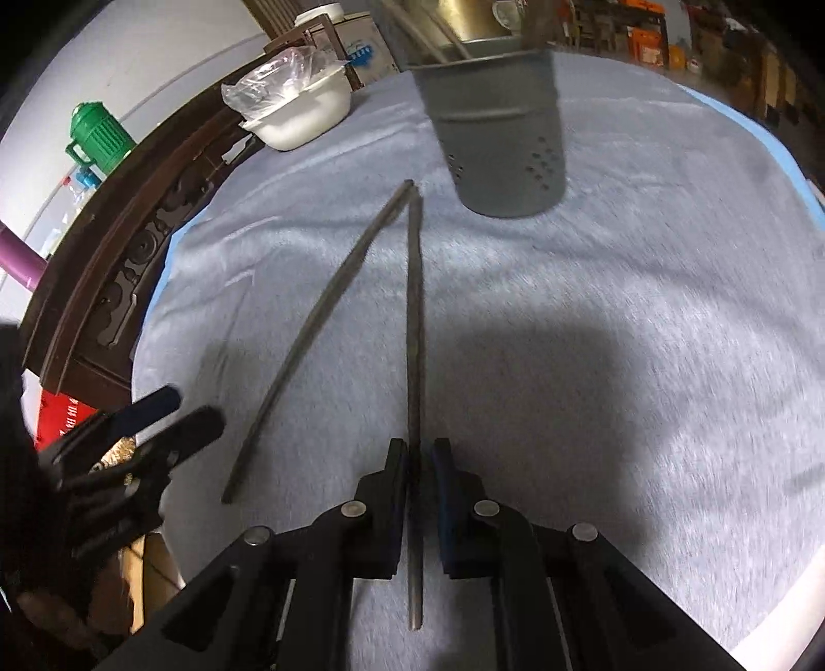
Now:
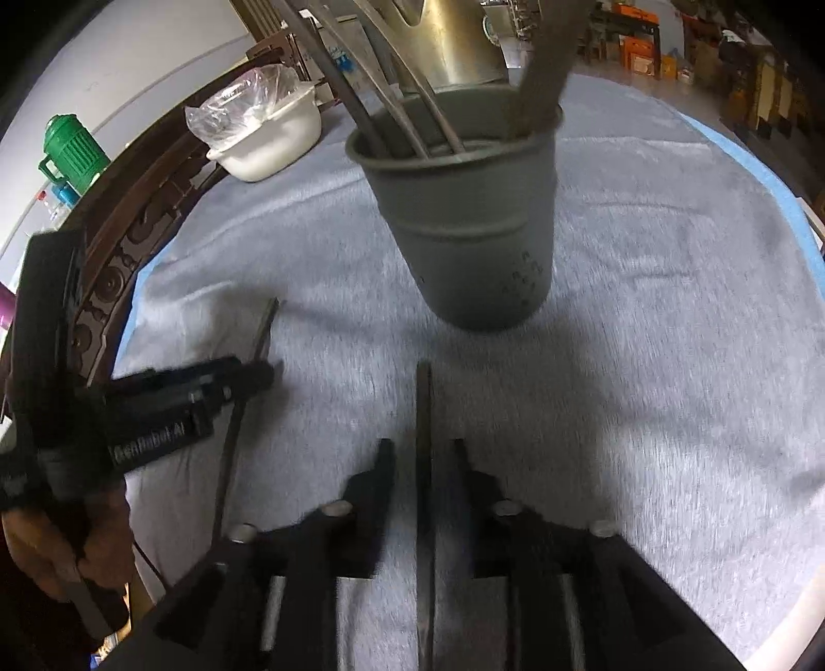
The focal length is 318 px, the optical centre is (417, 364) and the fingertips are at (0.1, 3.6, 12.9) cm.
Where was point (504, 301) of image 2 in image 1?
[530, 183]
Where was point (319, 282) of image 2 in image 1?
[364, 204]
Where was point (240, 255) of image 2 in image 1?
[281, 202]
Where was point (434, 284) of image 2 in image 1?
[470, 169]
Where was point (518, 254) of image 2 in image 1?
[535, 137]
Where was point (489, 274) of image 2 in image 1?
[516, 154]
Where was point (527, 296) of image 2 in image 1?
[547, 181]
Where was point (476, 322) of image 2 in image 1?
[506, 204]
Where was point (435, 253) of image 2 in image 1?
[470, 137]
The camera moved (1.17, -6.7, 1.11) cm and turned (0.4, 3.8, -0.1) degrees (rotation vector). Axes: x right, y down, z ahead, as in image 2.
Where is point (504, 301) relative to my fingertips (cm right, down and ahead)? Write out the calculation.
Match in image 1: (530, 183)
Lens distortion: too large to triangulate
Depth ≈ 13.3 cm
Right of the camera ≈ 3.8 cm
Down from the camera ≈ -2.7 cm
From the fingertips = (right, down, depth) − fingertips = (3.8, -2.7, 13.3) − (0.1, 3.6, 12.9) = (3.7, -6.3, 0.4) cm
Would closing now pinch that exact spot? no
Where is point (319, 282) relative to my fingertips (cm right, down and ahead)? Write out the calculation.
Match in image 1: (364, 204)
Lens distortion: too large to triangulate
Depth ≈ 21.0 cm
Right of the camera ≈ -6.9 cm
Down from the camera ≈ -5.8 cm
From the fingertips = (right, down, depth) − fingertips = (-6.9, -5.8, 21.0) − (0.1, 3.6, 12.9) = (-7.0, -9.4, 8.1) cm
Would closing now pinch that exact spot? no
